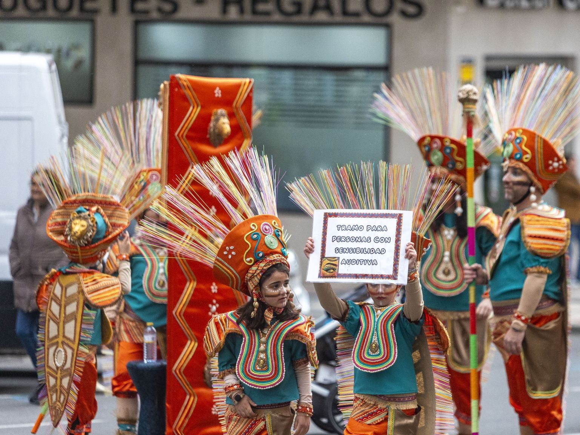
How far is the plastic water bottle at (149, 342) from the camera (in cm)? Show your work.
Endpoints: (150, 322), (150, 362)
True size ≈ 25.9 cm
Size in pixels = 362 − 322 = 40 px
Focal length ≈ 2320 px
Depth = focal length × true size / size in pixels = 2320 × 25.9 / 40 = 1502.2 cm
